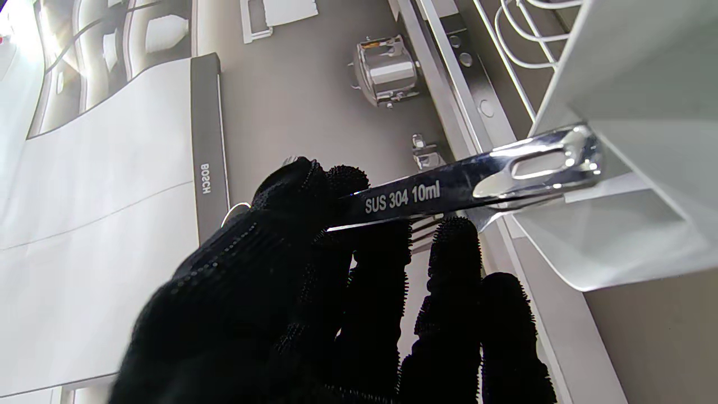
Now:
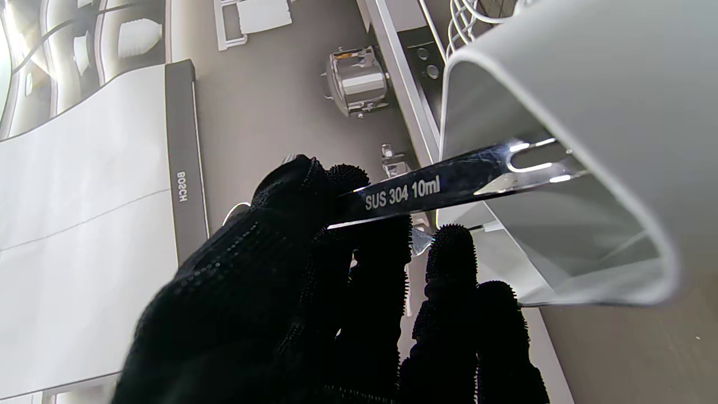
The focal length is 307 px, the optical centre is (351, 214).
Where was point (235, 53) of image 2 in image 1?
[260, 45]
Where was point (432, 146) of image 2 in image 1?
[466, 137]
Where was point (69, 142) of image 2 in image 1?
[95, 137]
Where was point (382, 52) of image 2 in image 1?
[412, 41]
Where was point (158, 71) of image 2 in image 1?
[184, 65]
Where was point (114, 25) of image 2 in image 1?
[142, 22]
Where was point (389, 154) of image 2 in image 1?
[420, 144]
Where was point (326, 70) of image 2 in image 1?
[353, 60]
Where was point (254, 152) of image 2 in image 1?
[278, 144]
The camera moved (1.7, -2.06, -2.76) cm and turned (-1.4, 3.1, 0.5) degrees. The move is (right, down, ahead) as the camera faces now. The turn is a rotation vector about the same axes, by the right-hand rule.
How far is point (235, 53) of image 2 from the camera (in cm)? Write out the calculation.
In image 1: (260, 45)
Lens distortion: small
Corrected for the turn = (260, 45) rotated by (1.4, -3.1, -0.5) degrees = (239, 33)
Shift in y = 33 - 53 = -20 px
Pixels from centre = 33 - 214 = -181 px
Depth = (focal length * move down - pixels from centre * move ahead) / shift = (307 * (-2.06) - (-181) * (-2.76)) / (-20) = (-632.42 - 499.56) / (-20) = -1131.98 / (-20) = 56.6 cm
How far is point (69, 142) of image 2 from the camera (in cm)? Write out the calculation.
In image 1: (95, 137)
Lens distortion: small
Corrected for the turn = (95, 137) rotated by (1.4, -3.1, -0.5) degrees = (63, 127)
Shift in y = 127 - 142 = -15 px
Pixels from centre = 127 - 214 = -87 px
Depth = (focal length * move down - pixels from centre * move ahead) / shift = (307 * (-2.06) - (-87) * (-2.76)) / (-15) = (-632.42 - 240.12) / (-15) = -872.54 / (-15) = 58.2 cm
